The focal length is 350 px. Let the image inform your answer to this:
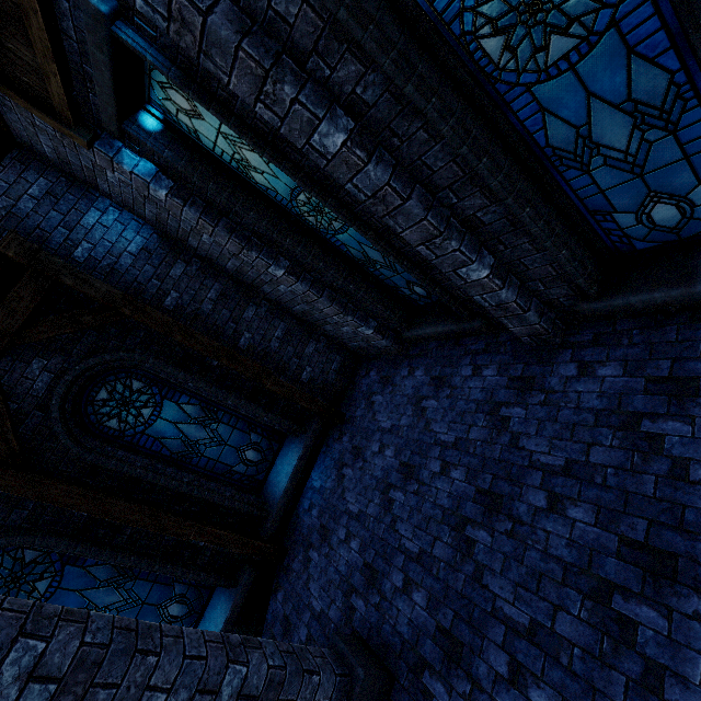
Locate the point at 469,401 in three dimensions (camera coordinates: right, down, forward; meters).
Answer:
(1.71, 0.73, 5.04)

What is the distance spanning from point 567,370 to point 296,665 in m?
4.28

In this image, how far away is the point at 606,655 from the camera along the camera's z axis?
2.69 meters

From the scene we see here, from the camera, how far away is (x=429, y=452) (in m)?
5.15

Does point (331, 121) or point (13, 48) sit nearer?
point (331, 121)

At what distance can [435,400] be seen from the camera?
561 centimetres

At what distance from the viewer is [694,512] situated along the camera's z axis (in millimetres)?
2691

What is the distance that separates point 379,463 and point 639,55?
5458 mm

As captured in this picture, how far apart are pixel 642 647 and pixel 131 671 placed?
3892 millimetres

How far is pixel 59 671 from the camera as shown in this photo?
101 inches

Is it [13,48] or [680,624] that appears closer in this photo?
[680,624]

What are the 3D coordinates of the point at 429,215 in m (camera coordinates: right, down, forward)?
(0.75, -1.28, 3.32)

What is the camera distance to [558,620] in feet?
9.93

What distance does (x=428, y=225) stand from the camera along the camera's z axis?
3.36m

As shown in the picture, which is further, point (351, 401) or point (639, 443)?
point (351, 401)

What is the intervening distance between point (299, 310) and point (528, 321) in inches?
174

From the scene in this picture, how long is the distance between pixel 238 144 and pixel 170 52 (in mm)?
1106

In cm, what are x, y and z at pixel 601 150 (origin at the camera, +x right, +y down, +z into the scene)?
(190, -151, 265)

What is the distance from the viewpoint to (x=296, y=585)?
6098mm

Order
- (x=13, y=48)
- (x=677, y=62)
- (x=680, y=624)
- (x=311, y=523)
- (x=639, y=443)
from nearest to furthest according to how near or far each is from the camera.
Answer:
(x=677, y=62), (x=680, y=624), (x=639, y=443), (x=13, y=48), (x=311, y=523)

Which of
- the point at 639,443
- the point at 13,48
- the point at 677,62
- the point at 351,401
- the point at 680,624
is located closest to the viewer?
the point at 677,62

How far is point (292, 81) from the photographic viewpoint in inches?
106

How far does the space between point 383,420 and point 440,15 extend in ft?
17.7
